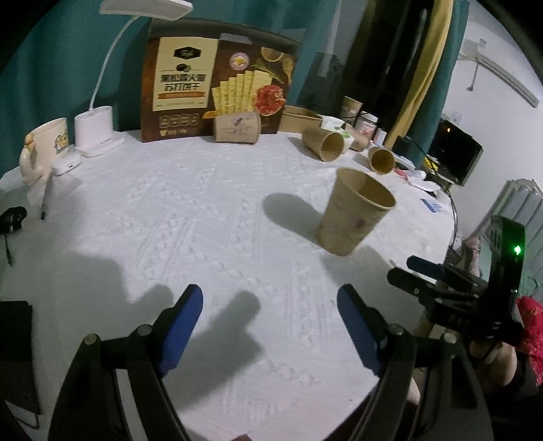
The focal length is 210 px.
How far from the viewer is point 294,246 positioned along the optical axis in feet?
0.755

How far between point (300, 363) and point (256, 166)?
298mm

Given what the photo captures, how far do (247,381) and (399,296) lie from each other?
0.656 feet

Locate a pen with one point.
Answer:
(46, 200)

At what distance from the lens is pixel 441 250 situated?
314 mm

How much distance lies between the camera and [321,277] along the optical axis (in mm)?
207

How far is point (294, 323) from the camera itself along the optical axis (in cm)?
16.6

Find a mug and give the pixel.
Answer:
(44,146)

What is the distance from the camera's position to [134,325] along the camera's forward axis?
4.95 inches

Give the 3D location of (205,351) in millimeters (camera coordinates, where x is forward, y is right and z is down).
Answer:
(131, -47, 88)

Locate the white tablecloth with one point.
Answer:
[210, 217]

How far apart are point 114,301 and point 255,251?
0.145 metres

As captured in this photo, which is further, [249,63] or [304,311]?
[249,63]

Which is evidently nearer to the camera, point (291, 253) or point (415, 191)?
point (291, 253)

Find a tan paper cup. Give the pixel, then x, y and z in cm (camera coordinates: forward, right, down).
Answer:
(353, 217), at (19.4, 8.3, -1.4)

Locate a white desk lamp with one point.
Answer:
(97, 131)

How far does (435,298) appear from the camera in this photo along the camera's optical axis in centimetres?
12.7

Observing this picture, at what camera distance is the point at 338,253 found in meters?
0.236

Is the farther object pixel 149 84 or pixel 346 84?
pixel 346 84

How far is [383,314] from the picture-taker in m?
0.189

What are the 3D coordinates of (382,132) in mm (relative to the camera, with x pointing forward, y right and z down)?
(583, 390, -342)

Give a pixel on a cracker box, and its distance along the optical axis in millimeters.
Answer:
[217,81], 321 millimeters

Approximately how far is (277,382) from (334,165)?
424mm
